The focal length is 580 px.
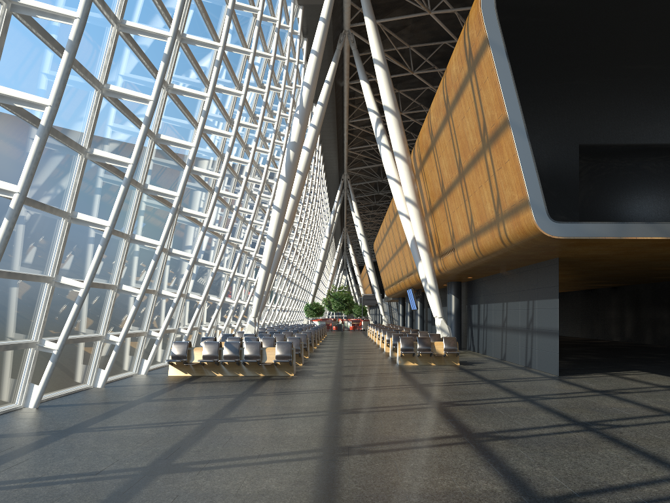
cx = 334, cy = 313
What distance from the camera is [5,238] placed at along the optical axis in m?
7.03

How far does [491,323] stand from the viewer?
70.6ft

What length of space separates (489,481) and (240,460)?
2.63 m

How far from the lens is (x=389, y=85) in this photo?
20.7m

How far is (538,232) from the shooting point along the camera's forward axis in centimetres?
1130

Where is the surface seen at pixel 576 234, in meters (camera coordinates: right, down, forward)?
(4.65, -1.53, 11.12)

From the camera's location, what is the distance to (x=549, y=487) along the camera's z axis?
208 inches

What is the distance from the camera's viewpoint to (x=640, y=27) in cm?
1370

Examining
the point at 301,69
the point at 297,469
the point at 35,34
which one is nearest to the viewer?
the point at 297,469

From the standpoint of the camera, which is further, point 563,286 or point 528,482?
point 563,286

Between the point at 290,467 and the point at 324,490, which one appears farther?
the point at 290,467

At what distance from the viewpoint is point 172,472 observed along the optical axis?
19.0 ft

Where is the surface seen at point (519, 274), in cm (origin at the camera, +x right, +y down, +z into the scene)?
(576, -123, 1805)

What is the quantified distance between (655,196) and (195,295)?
615 inches

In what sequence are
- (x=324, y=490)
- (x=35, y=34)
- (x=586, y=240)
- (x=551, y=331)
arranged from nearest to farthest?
(x=324, y=490) → (x=35, y=34) → (x=586, y=240) → (x=551, y=331)

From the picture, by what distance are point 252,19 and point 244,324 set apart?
14673 mm

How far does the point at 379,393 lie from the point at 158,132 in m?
7.47

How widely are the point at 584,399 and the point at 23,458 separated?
923cm

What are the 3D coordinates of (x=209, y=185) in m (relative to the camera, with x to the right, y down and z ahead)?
(-3.78, -3.85, 17.32)

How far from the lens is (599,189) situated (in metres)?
19.1

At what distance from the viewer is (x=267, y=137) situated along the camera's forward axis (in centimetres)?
2431

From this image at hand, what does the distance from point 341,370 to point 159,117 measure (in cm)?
803

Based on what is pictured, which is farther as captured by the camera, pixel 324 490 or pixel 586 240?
pixel 586 240
